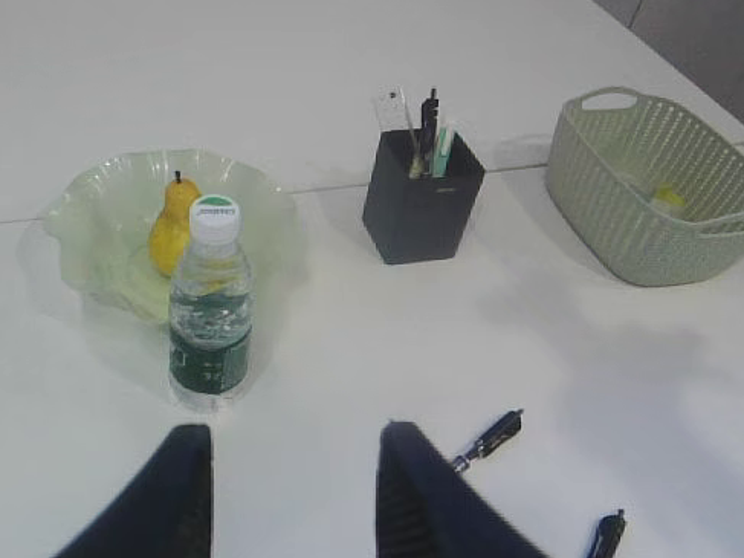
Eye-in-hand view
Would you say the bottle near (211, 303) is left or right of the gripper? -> Left.
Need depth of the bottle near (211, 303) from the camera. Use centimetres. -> Around 49.6 cm.
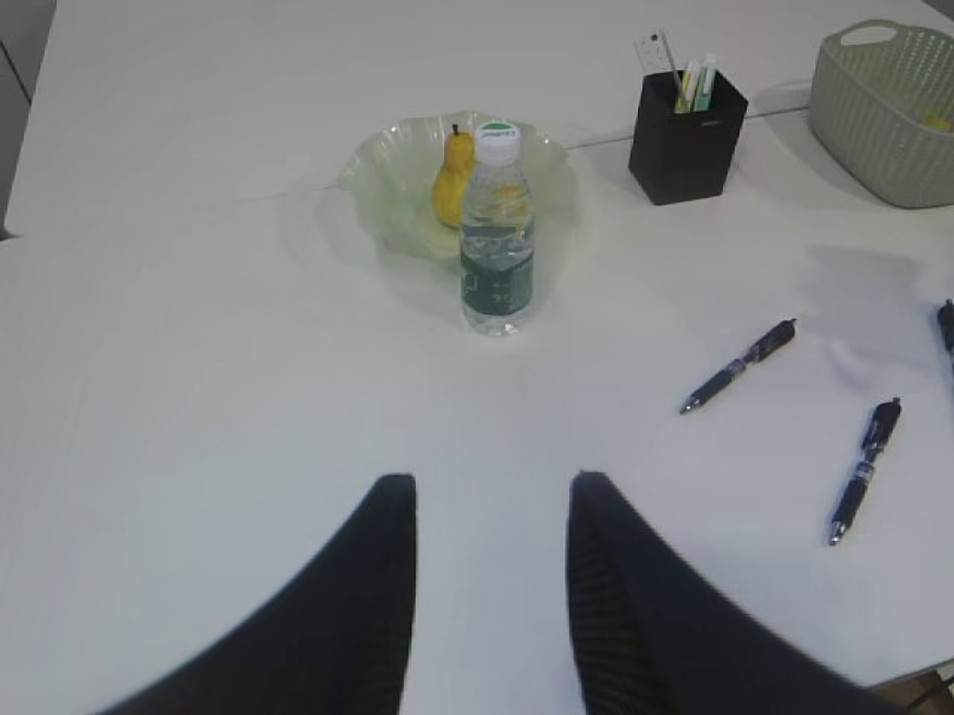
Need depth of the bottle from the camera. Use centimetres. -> Around 52.6 cm.
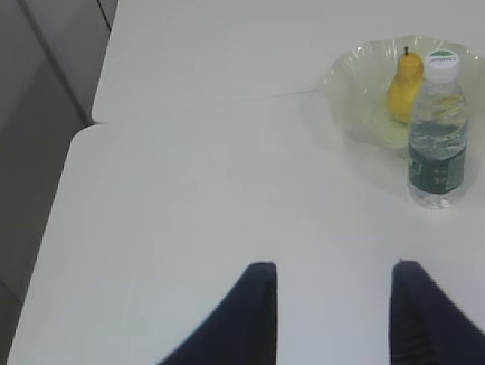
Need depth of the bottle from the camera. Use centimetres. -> Around 52.5 cm.
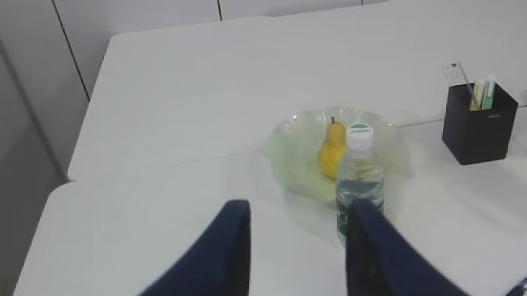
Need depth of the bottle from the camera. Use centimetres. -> Around 54.5 cm.
